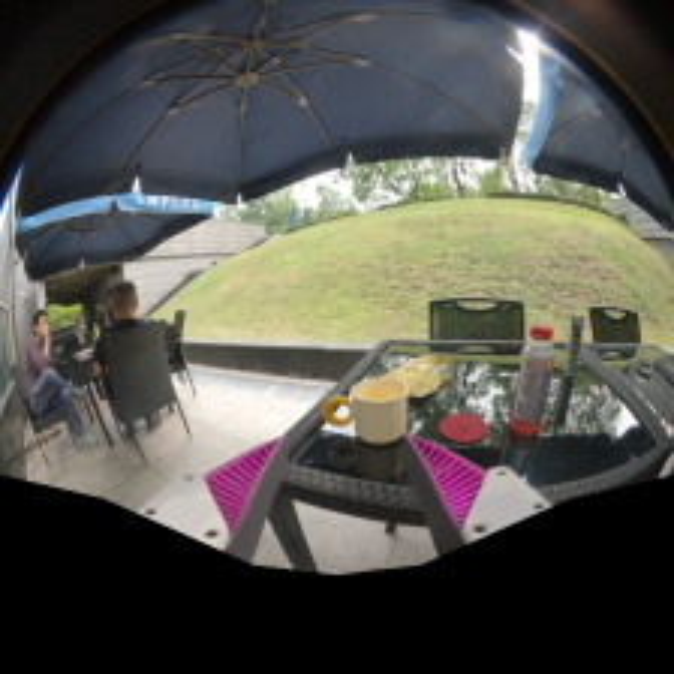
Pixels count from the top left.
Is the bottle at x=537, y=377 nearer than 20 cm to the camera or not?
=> no
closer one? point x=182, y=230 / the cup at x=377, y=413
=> cup at x=377, y=413
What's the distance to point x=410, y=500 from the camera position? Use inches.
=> 10.2
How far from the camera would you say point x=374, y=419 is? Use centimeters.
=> 38.2
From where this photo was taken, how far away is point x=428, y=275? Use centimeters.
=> 354.2
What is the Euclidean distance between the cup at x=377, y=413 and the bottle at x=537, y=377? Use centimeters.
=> 25.8
